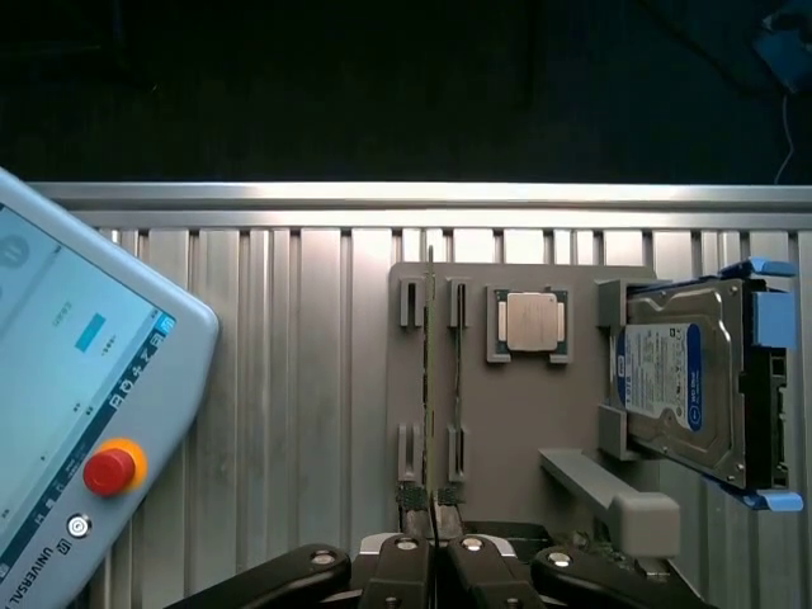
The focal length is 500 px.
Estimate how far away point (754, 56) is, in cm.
130.1
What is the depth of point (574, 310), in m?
0.385
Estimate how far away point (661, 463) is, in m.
0.391
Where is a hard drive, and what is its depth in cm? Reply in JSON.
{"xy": [698, 354], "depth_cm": 26.8}
